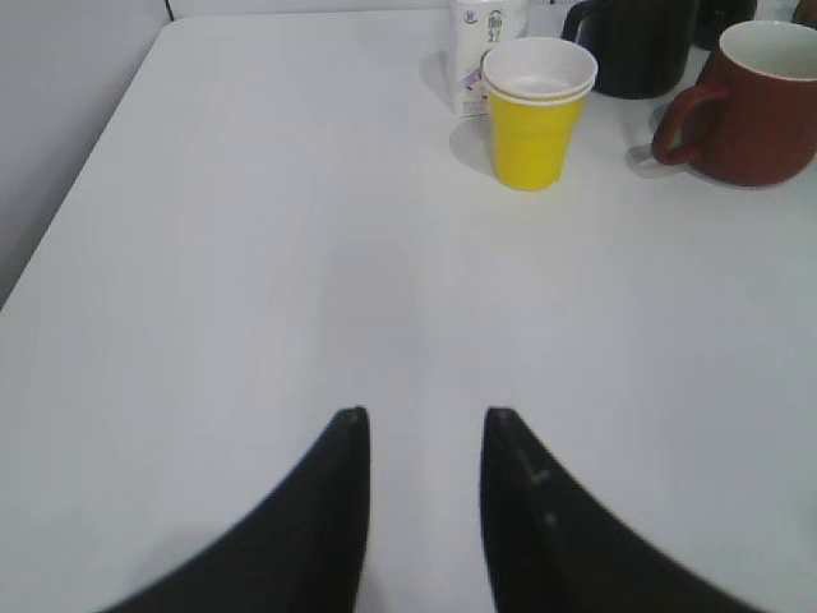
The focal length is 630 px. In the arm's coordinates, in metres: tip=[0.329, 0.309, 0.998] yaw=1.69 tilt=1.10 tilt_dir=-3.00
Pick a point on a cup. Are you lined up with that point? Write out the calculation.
Cup: at (744, 121)
Spot straight below the gripper: below the picture
Gap right in the picture ≈ 0.204 m
Gap up in the picture ≈ 0.294 m
Picture right, in the arm's axes = (cos(yaw), sin(yaw)) = (cos(1.69), sin(1.69)) = (-0.119, 0.993)
Picture up, in the arm's axes = (-sin(yaw), cos(yaw)) = (-0.993, -0.119)
Move = gap right · picture right + gap up · picture up = 0.204 · (-0.119, 0.993) + 0.294 · (-0.993, -0.119) = (-0.316, 0.168) m
New position = tip + move = (0.329, 0.309) + (-0.316, 0.168) = (0.013, 0.477) m
Length of the move = √((-0.316)² + 0.168²) = 0.358 m
Lined up (within 0.02 m)? 0.358 ≥ 0.02, so no
